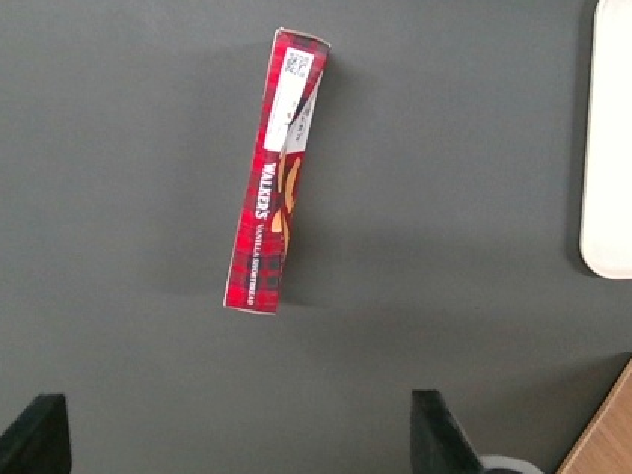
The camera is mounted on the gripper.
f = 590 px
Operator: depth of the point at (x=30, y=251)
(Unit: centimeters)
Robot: approx. 53 centimeters
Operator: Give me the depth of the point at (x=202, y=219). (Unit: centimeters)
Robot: approx. 53 centimeters
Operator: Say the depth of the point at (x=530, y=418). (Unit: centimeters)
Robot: approx. 59 centimeters
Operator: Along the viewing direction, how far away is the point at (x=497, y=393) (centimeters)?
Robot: approx. 58 centimeters
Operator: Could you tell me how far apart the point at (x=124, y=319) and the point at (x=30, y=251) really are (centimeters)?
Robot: approx. 11 centimeters
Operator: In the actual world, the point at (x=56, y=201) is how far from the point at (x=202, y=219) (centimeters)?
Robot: approx. 14 centimeters
